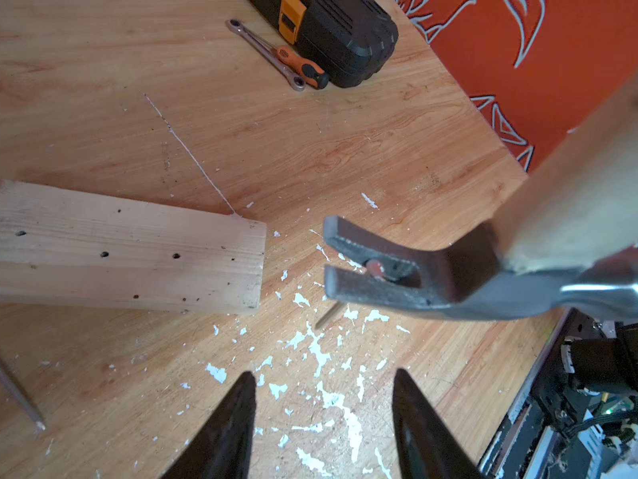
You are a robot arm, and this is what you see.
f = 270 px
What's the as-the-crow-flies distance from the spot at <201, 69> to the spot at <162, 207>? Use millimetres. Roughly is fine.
about 215 mm
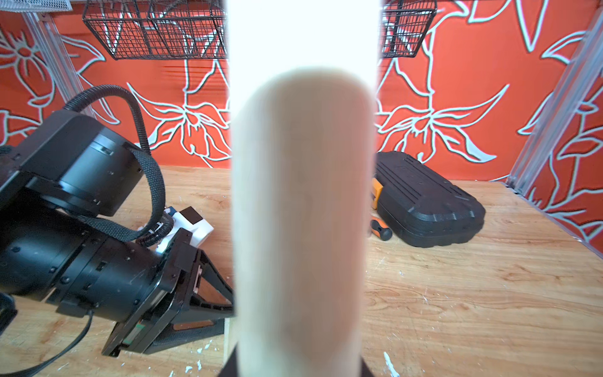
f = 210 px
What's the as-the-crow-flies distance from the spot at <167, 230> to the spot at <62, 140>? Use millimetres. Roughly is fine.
about 103 mm
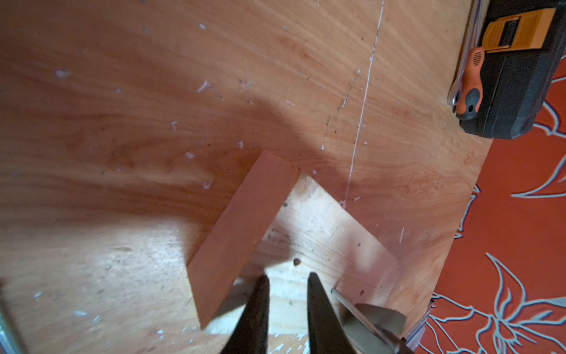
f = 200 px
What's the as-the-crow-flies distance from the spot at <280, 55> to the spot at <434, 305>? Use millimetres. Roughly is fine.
about 861 mm
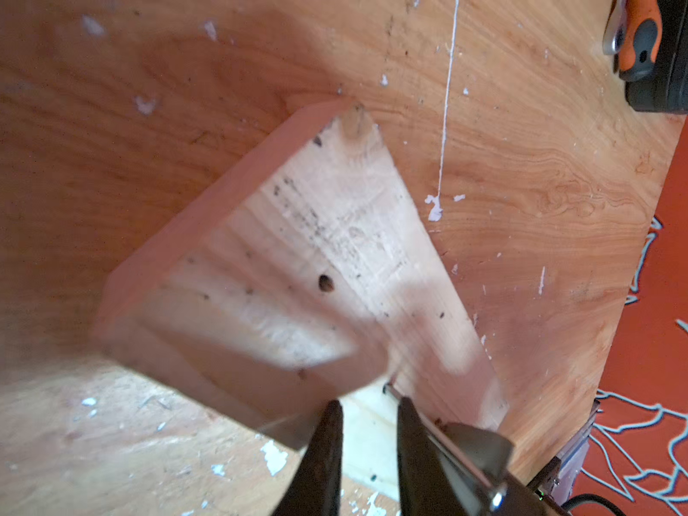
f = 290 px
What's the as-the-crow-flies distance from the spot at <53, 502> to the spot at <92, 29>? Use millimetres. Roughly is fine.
about 129 mm
